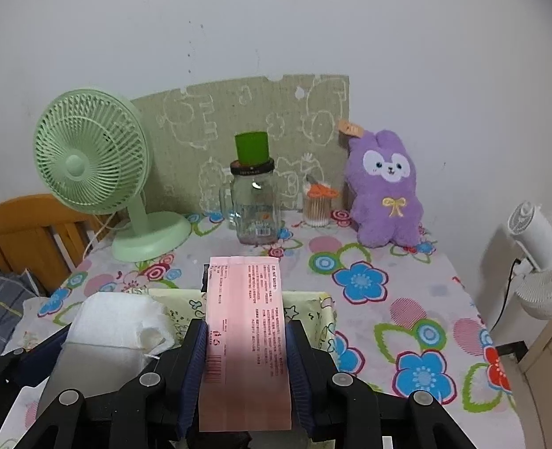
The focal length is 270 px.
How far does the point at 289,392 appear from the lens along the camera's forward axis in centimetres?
10.0

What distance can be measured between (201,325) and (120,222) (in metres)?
0.61

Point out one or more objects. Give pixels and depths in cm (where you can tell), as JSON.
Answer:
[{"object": "flat pink pack", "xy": [245, 332], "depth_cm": 11.6}, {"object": "purple plush rabbit", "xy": [385, 190], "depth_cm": 43.2}, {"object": "white fan", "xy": [548, 257]}, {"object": "flowered tablecloth", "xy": [380, 292], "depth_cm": 35.2}, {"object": "pale yellow-green fabric box", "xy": [320, 310], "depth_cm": 21.9}]

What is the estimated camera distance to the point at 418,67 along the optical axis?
42.9cm

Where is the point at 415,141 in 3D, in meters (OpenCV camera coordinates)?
(0.295, -0.181, 0.504)

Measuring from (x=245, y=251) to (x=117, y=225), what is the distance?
36.2 centimetres

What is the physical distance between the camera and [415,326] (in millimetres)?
293

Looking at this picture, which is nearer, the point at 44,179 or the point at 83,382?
the point at 83,382

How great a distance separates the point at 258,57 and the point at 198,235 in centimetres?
36.9

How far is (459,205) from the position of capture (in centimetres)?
55.7

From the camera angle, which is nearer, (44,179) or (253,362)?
(253,362)

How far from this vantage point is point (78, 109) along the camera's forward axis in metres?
0.28

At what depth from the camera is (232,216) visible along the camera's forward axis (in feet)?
1.90

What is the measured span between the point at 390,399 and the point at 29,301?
83.1cm

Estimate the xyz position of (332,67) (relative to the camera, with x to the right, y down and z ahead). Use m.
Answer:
(0.114, -0.301, 0.451)

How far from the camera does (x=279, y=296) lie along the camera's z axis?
131 millimetres

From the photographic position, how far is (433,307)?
0.32 metres

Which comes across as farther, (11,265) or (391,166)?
(11,265)
